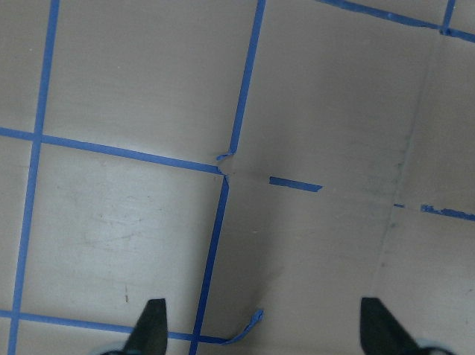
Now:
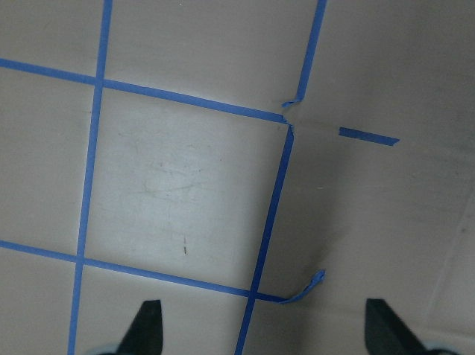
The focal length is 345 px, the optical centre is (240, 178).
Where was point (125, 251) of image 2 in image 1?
[64, 304]
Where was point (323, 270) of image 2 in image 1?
[261, 309]
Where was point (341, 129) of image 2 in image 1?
[271, 178]
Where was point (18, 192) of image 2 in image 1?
out of view
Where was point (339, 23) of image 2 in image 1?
[265, 86]
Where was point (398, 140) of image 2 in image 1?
[321, 187]
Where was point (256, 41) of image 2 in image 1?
[190, 100]
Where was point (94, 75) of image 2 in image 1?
[32, 131]
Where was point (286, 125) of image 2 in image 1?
[221, 175]
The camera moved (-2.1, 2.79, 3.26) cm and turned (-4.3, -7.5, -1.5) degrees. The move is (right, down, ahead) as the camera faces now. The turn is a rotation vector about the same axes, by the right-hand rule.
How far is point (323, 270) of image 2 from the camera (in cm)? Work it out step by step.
Same point in image 1: (261, 309)
Lens distortion: small
Without the rotation = (261, 309) rotated by (4.3, 7.5, 1.5) degrees = (303, 283)
Shift in x = 303 − 323 = -20 px
Pixels from centre = 303 − 240 = 63 px
Depth = (focal length × move right − pixels from centre × move ahead) ÷ shift = (345 × (-2.1) − 63 × 3.26) ÷ (-20) = (-724.5 − 205.38) ÷ (-20) = -929.88 ÷ (-20) = 46.5 cm
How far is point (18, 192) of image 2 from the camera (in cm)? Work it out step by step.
Same point in image 1: out of view, so can't triangulate
Depth by eye ≈ 45.5 cm
